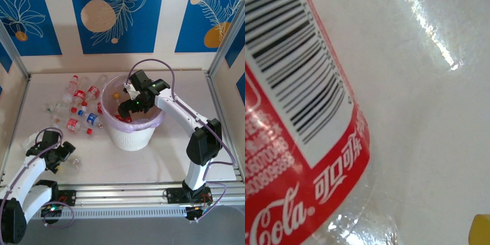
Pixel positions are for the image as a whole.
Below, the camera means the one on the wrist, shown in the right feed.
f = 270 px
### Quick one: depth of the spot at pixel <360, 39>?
Estimated at 9.6 centimetres.

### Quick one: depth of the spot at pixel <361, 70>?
Estimated at 10.0 centimetres.

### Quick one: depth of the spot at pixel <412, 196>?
Estimated at 12.9 centimetres.

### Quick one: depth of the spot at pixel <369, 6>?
Estimated at 9.4 centimetres.

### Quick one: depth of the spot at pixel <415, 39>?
Estimated at 10.5 centimetres.

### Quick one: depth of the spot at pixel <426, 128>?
Estimated at 12.0 centimetres.

